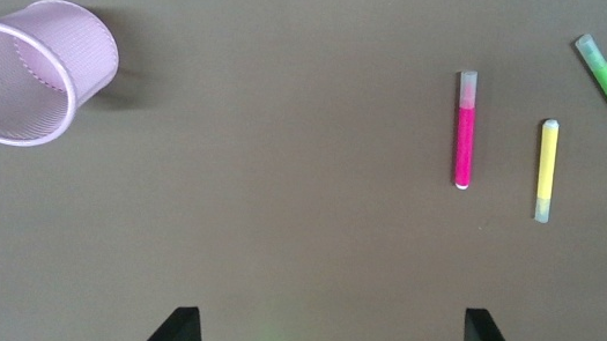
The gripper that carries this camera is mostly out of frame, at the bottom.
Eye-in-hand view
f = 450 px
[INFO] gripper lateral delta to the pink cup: 19.7 centimeters left
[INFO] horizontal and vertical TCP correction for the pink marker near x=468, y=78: 11.5 centimeters right; 12.4 centimeters up
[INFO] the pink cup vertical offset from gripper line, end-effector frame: 12.5 centimeters up
